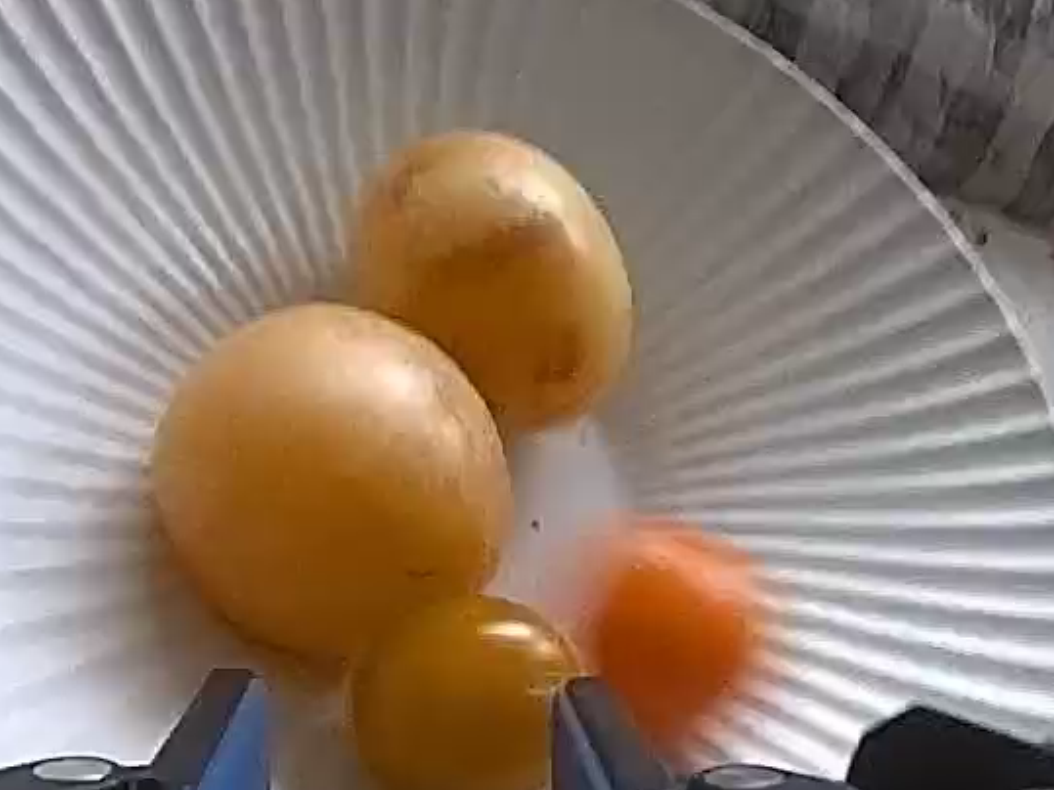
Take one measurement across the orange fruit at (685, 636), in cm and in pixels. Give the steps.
True span ~ 2.5 cm
Endpoints: (603, 561), (738, 685)
Span in the image = sqrt((738 - 603)**2 + (685 - 561)**2) = 183 px
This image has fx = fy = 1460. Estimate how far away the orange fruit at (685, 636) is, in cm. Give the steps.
Depth = focal length * true span / span in the image = 1460 * 2.5 / 183 = 19.9 cm
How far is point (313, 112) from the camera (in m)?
0.253
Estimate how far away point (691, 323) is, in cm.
26.2
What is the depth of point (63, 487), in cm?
19.7
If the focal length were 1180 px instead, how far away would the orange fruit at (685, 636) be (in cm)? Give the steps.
Depth = focal length * true span / span in the image = 1180 * 2.5 / 183 = 16.1 cm
